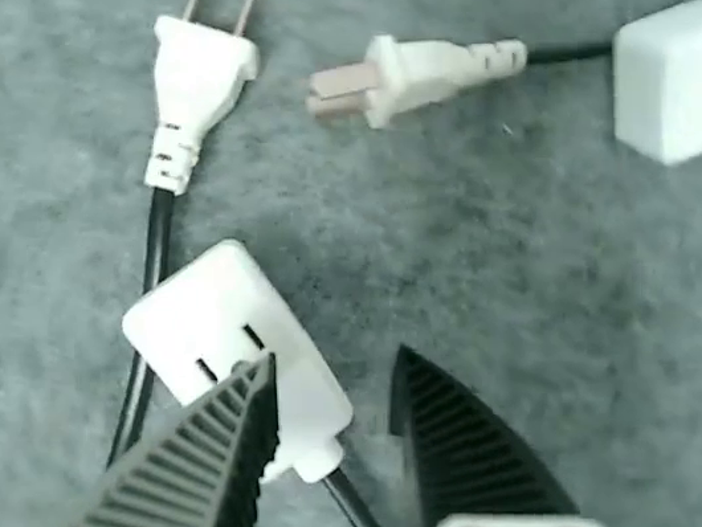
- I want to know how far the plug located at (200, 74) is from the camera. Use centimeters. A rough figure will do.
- ~14 cm
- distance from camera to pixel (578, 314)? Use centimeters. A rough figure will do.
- ~15 cm
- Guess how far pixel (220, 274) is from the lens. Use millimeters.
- ~123 mm
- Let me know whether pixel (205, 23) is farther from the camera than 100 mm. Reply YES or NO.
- YES
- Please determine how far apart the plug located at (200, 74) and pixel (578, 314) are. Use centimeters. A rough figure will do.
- ~11 cm
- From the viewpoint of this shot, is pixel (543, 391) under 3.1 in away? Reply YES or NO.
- NO
